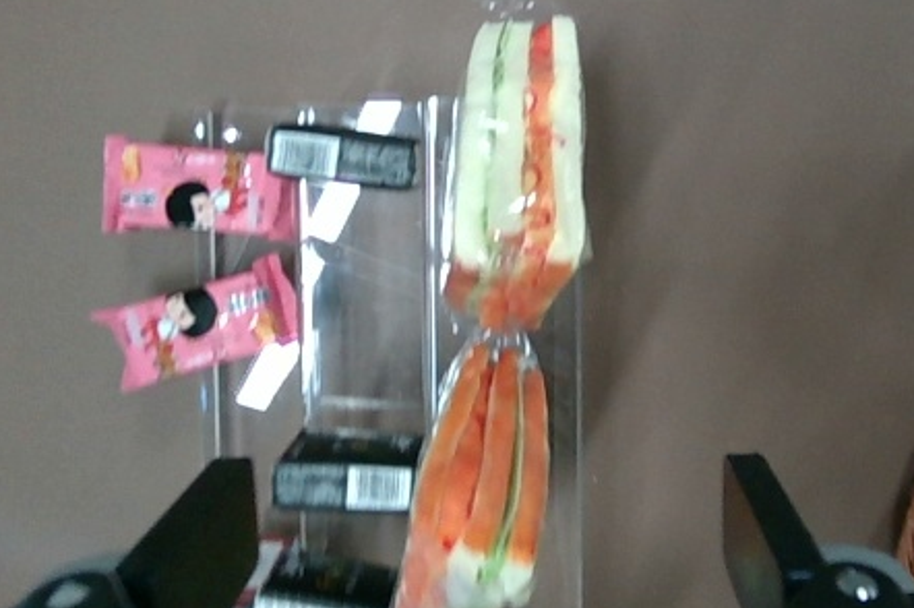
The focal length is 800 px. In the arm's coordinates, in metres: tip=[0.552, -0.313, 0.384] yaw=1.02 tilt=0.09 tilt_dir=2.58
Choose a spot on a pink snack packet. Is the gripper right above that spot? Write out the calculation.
Pink snack packet: pixel (222, 321)
Spot straight below the gripper: (525, 302)
Gap right in the image ≈ -0.187 m
Gap up in the image ≈ -0.034 m
Image right, in the arm's axes = (cos(yaw), sin(yaw)) = (cos(1.02), sin(1.02)) = (0.523, 0.852)
Image up, in the arm's axes = (-sin(yaw), cos(yaw)) = (-0.852, 0.523)
Move = gap right * image right + gap up * image up = -0.187 * (0.523, 0.852) + (-0.034) * (-0.852, 0.523) = (-0.069, -0.177) m
New position = tip + move = (0.552, -0.313) + (-0.069, -0.177) = (0.483, -0.490) m
Length of the move = sqrt((-0.069)^2 + (-0.177)^2) = 0.190 m
Lined up (within 0.02 m)? 0.190 >= 0.02, so no
